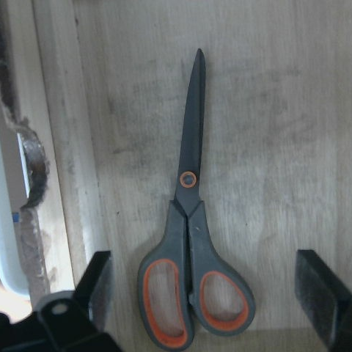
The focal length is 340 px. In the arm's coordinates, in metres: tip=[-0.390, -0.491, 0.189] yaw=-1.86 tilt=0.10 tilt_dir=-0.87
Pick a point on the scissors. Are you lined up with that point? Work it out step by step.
Scissors: at (189, 242)
Where the gripper would land: (194, 223)
Offset right in the image ≈ -0.004 m
Offset up in the image ≈ -0.013 m
Image right, in the arm's axes = (cos(yaw), sin(yaw)) = (cos(-1.86), sin(-1.86)) = (-0.285, -0.958)
Image up, in the arm's axes = (-sin(yaw), cos(yaw)) = (0.958, -0.285)
Move = offset right × image right + offset up × image up = -0.004 × (-0.285, -0.958) + (-0.013) × (0.958, -0.285) = (-0.011, 0.008) m
Goal = tip + move = (-0.390, -0.491) + (-0.011, 0.008) = (-0.401, -0.483) m
Length of the move = √((-0.011)² + 0.008²) = 0.014 m
Lined up (within 0.02 m)? 0.014 < 0.02, so yes
